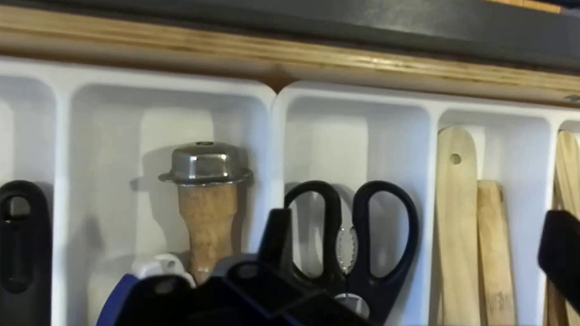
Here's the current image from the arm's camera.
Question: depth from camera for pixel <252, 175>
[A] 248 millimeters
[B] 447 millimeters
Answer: [A]

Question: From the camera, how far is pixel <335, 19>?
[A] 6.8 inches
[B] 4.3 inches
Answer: [A]

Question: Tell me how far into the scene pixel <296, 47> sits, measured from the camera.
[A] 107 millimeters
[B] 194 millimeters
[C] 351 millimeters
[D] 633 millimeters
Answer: [B]

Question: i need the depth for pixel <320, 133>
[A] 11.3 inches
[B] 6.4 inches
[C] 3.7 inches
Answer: [A]

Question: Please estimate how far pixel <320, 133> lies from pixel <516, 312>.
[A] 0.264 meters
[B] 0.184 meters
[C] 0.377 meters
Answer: [B]

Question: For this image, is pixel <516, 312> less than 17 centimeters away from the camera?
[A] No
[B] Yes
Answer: [A]

